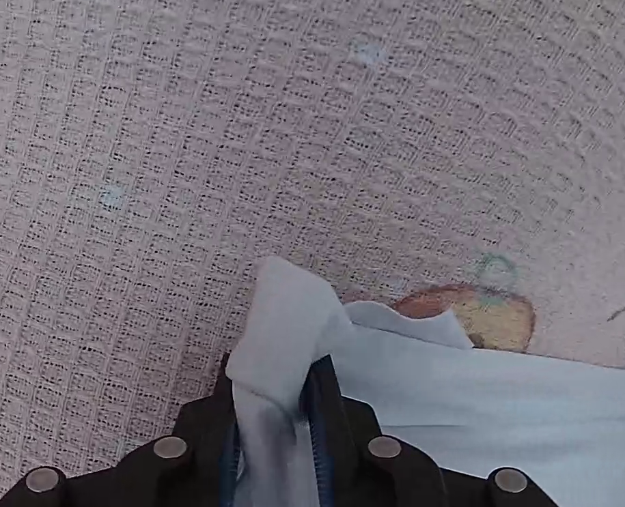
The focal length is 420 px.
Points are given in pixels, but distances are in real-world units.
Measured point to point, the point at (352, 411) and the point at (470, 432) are 8.6 cm apart.
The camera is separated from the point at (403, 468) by 7.1 cm.
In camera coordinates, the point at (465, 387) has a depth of 14.9 cm.
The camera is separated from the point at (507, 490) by 6.5 cm.
